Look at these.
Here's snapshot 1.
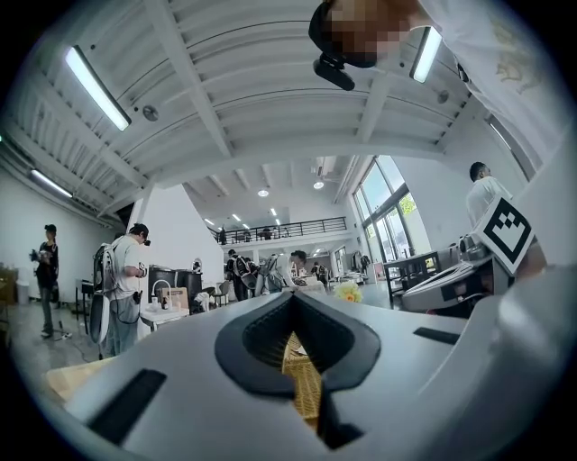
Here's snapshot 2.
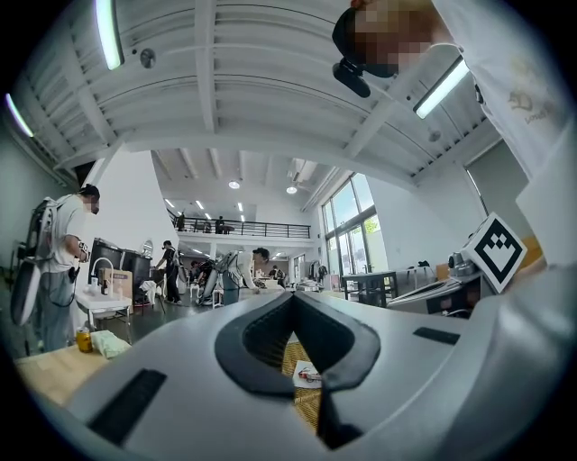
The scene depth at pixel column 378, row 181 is 330 cm.
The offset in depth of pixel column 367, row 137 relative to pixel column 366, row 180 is -268 cm.
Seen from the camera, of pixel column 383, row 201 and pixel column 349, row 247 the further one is pixel column 349, row 247.
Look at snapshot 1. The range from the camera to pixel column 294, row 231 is 631 cm.
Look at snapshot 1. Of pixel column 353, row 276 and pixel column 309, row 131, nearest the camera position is pixel column 309, row 131.
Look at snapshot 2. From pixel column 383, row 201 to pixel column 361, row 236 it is 158 cm.
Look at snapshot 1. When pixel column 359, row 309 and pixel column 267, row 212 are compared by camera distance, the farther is pixel column 267, row 212.
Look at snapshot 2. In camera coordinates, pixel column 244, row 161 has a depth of 502 cm.
